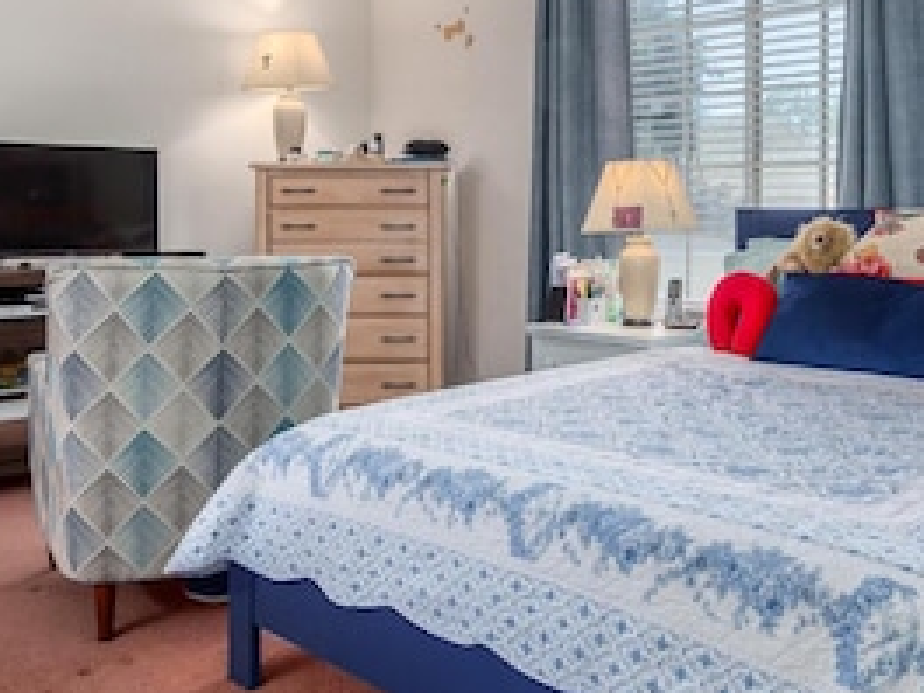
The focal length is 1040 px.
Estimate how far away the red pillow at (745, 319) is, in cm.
313.5
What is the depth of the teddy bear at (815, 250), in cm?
321.1
